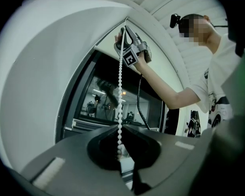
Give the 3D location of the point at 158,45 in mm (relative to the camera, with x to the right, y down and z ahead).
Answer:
(662, -949, 779)

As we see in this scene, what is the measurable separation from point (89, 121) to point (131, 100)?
27.8cm

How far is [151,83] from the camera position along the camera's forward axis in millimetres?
248

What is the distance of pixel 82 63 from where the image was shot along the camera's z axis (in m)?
0.23

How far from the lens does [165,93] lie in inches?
9.26

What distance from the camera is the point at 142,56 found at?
0.21 metres

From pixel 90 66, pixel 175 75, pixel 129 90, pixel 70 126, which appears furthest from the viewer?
pixel 175 75

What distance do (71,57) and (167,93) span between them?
496mm

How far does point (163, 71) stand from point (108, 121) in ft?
2.78

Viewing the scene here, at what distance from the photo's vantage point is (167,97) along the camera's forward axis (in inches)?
9.32

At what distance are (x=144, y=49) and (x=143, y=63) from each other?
57mm

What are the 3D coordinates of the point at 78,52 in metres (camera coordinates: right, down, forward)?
(-0.235, -0.242, 0.230)

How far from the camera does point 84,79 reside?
231 mm

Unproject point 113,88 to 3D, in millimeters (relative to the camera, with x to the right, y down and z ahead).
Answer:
(-54, -53, 339)

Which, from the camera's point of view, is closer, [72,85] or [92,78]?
[72,85]

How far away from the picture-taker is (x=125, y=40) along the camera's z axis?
0.679 ft

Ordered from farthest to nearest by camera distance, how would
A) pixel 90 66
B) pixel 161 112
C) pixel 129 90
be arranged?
pixel 161 112, pixel 129 90, pixel 90 66

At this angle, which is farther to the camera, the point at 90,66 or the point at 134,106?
the point at 134,106

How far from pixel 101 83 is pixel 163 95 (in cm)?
31.6

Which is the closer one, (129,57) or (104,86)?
(129,57)

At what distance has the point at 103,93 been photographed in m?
0.31

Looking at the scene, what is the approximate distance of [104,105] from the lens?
30.3 centimetres

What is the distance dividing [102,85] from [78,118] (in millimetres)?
197
